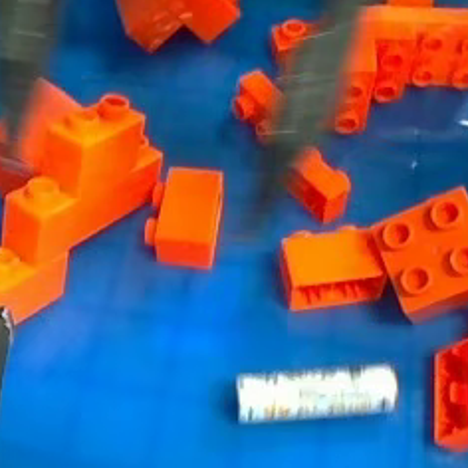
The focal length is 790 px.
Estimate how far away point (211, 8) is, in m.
0.293
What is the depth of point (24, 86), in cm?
20.2
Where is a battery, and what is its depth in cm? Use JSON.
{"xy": [316, 395], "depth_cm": 21.2}
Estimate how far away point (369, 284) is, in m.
0.235
